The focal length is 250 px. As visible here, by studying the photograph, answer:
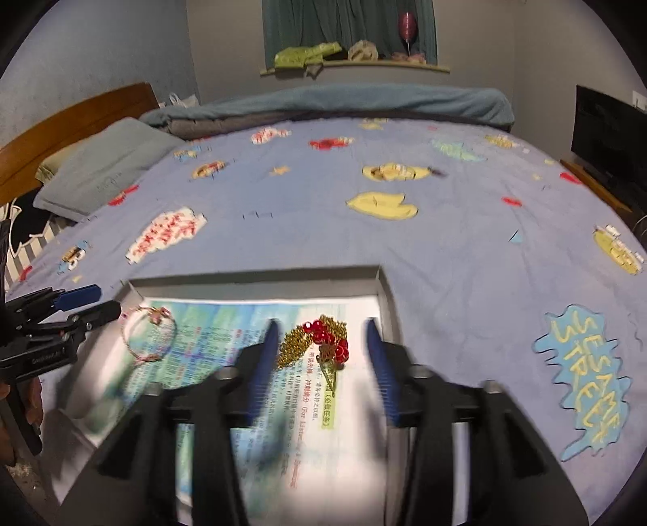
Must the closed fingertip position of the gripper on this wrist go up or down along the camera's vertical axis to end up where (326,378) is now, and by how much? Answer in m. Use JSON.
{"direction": "down", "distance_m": 0.042}

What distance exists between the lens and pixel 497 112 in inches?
27.38

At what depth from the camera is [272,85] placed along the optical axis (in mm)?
1730

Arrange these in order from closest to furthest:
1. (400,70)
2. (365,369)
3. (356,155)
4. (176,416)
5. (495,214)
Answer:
1. (176,416)
2. (365,369)
3. (495,214)
4. (356,155)
5. (400,70)

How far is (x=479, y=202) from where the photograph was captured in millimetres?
317

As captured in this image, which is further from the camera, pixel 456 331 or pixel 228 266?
pixel 228 266

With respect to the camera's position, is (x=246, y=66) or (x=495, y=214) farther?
(x=246, y=66)

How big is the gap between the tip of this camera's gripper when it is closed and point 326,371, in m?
0.05

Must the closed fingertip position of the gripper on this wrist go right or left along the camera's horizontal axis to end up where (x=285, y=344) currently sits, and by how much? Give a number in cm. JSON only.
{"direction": "left", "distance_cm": 2.9}

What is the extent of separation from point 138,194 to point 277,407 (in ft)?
2.31

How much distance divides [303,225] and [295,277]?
0.13 m

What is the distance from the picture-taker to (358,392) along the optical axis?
0.15 meters

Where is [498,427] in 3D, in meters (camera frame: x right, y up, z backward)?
(0.051, -0.046, -0.045)

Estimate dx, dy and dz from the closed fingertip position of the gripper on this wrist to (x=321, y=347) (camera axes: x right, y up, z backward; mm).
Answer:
(0, -25, -50)

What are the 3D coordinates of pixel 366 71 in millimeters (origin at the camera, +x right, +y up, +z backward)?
(379, 1607, -1570)

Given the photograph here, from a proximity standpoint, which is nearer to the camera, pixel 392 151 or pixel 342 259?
pixel 342 259

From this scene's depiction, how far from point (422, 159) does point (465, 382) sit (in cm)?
46.9

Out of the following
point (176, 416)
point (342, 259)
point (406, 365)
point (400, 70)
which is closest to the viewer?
point (176, 416)

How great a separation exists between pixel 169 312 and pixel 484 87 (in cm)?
256.1

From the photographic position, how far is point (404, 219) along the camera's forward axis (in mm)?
299

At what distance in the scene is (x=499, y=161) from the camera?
1.460 ft

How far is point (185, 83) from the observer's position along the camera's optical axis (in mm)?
1505

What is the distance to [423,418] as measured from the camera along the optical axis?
0.06 meters

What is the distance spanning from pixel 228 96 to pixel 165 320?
2.36 metres

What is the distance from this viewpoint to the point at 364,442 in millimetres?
121

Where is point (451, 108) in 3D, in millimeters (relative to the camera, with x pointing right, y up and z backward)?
(531, 638, -758)

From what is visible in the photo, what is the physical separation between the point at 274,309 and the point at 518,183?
50.1cm
